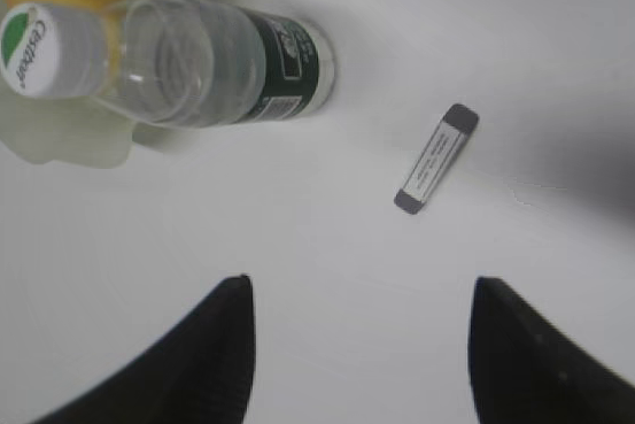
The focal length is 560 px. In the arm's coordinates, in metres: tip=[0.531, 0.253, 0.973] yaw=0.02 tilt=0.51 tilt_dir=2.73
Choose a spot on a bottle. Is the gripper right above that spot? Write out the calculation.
Bottle: pixel (171, 61)
Where the gripper would land: (525, 180)
Gap right in the image ≈ -0.114 m
Gap up in the image ≈ 0.058 m
Image right, in the arm's axes = (cos(yaw), sin(yaw)) = (cos(0.02), sin(0.02)) = (1.000, 0.020)
Image up, in the arm's axes = (-sin(yaw), cos(yaw)) = (-0.020, 1.000)
Move = gap right × image right + gap up × image up = -0.114 × (1.000, 0.020) + 0.058 × (-0.020, 1.000) = (-0.115, 0.056) m
Goal = tip + move = (0.531, 0.253) + (-0.115, 0.056) = (0.416, 0.309) m
Distance to move = √((-0.115)² + 0.056²) = 0.128 m
Lined up (within 0.02 m)? 0.128 ≥ 0.02, so no
